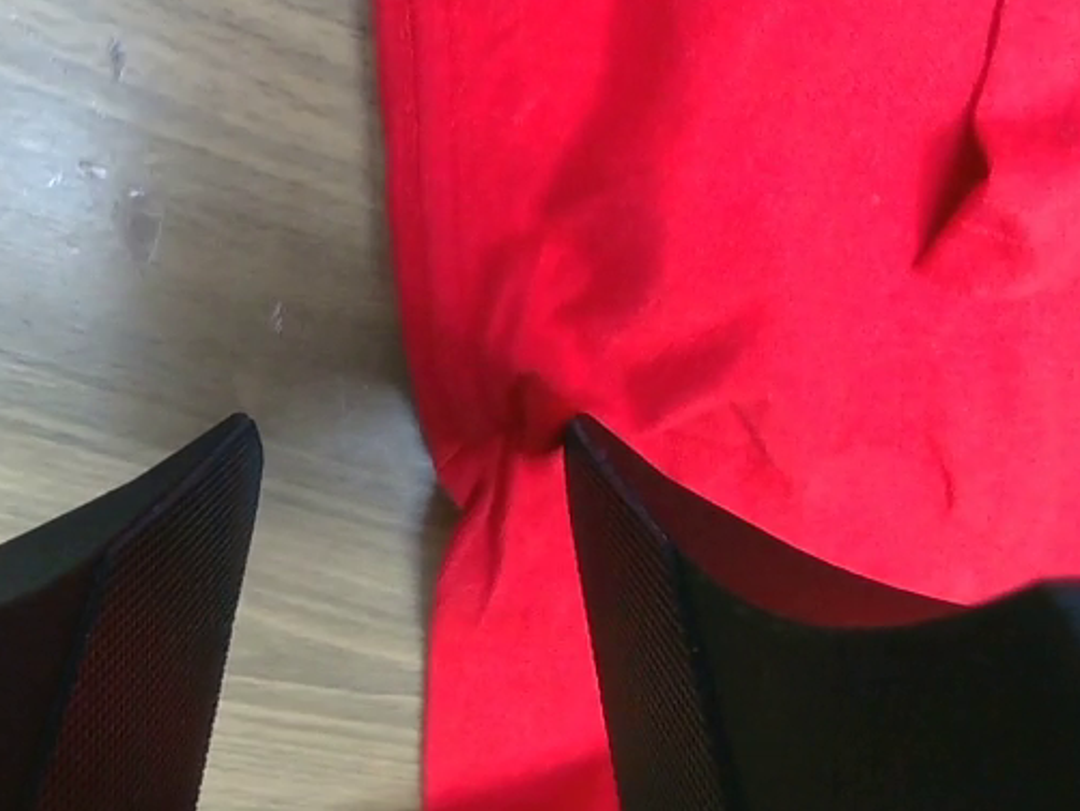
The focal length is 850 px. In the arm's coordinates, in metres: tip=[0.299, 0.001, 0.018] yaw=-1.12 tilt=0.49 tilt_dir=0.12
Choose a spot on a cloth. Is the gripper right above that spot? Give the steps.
Cloth: pixel (754, 78)
Going straight down, the gripper lands at: (401, 414)
Error right in the image ~ 0.056 m
Error up in the image ~ 0.059 m
Image right, in the arm's axes = (cos(yaw), sin(yaw)) = (cos(-1.12), sin(-1.12)) = (0.436, -0.900)
Image up, in the arm's axes = (-sin(yaw), cos(yaw)) = (0.900, 0.436)
Move = error right * image right + error up * image up = 0.056 * (0.436, -0.900) + 0.059 * (0.900, 0.436) = (0.078, -0.025) m
Target = tip + move = (0.299, 0.001) + (0.078, -0.025) = (0.377, -0.024) m
Length of the move = sqrt(0.078**2 + (-0.025)**2) = 0.082 m
Lined up (within 0.02 m)? 0.082 >= 0.02, so no
